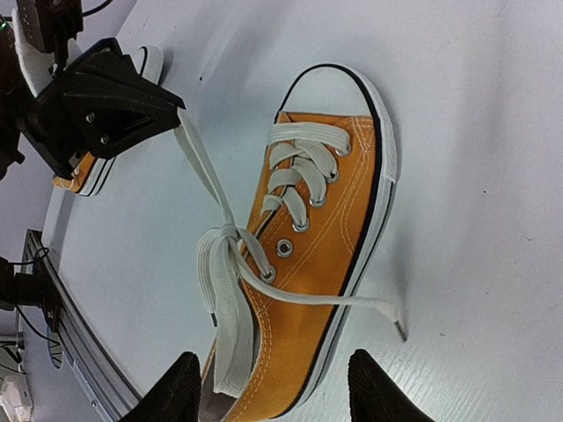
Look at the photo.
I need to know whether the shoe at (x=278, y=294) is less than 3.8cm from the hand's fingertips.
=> Nope
